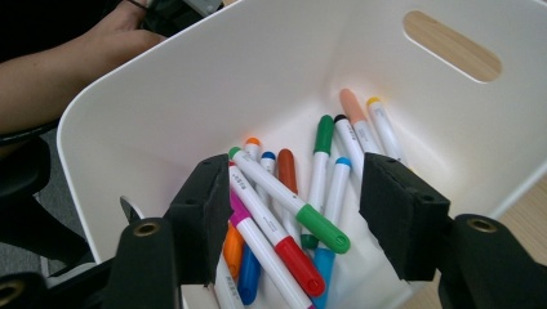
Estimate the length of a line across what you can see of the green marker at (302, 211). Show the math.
Actual size ≈ 14.1 cm
Endpoints: (231, 149), (347, 250)
Size in pixels = √((347 - 231)² + (250 - 149)²) = 154 px
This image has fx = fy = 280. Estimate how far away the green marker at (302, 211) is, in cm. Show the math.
Distance = focal length × actual size / size in pixels = 280 × 14.1 / 154 = 25.6 cm
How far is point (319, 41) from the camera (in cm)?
25.5
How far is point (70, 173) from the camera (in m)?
0.135
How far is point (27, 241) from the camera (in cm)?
41.0
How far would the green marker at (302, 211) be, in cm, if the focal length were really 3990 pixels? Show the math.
Distance = focal length × actual size / size in pixels = 3990 × 14.1 / 154 = 365.3 cm
